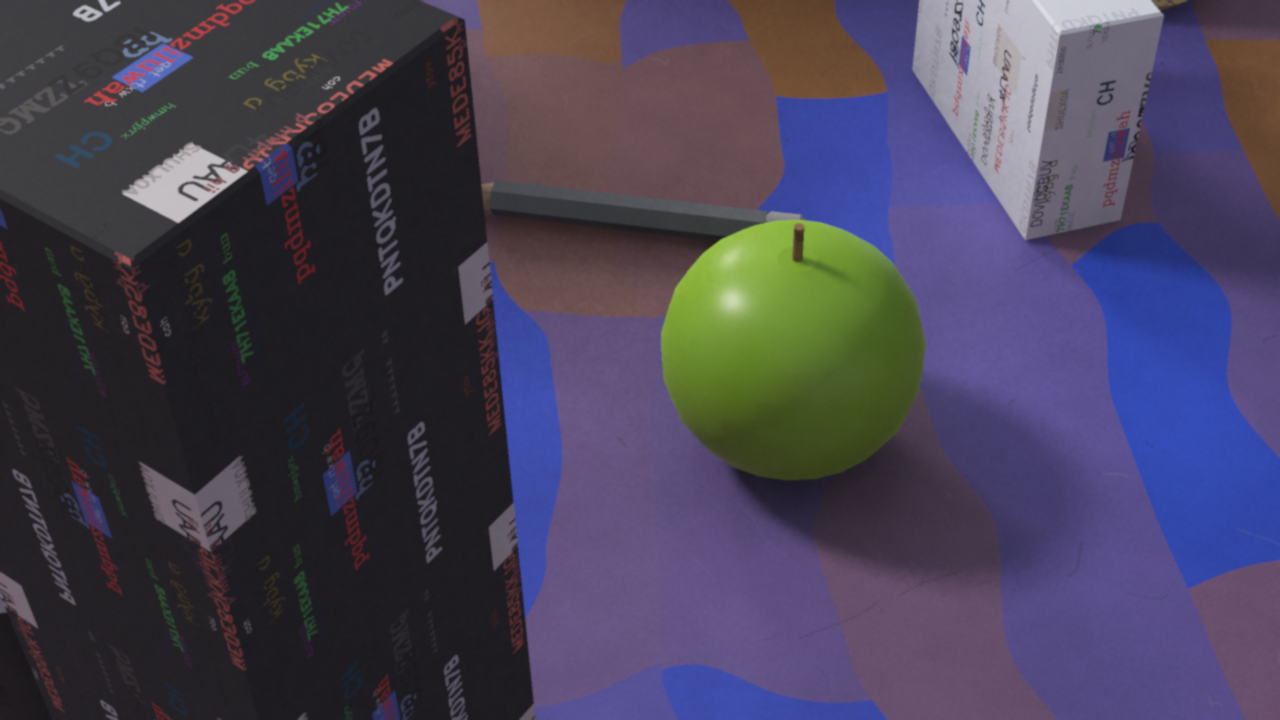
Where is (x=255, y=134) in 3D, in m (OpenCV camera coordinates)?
(-0.053, -0.031, 0.256)

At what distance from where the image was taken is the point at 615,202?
0.539m

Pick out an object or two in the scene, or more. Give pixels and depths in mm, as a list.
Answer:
- pencil (622,211): 538 mm

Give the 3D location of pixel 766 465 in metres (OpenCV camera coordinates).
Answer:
(0.031, 0.025, 0.451)

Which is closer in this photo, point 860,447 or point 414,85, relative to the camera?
point 414,85

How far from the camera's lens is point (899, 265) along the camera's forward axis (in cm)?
53.2

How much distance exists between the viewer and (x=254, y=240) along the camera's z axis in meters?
0.256

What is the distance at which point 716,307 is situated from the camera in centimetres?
44.2

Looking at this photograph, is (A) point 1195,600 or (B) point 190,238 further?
(A) point 1195,600

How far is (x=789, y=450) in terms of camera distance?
1.454 ft

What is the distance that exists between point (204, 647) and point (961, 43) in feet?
1.087

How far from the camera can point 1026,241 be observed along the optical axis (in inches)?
21.19

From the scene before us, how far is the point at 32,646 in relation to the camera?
35.9 centimetres

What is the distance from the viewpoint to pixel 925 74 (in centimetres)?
58.7

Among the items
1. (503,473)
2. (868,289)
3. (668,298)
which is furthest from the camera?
(668,298)

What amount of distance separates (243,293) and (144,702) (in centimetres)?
11.2

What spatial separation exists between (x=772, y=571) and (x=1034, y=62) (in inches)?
6.32

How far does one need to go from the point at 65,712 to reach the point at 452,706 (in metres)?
0.078
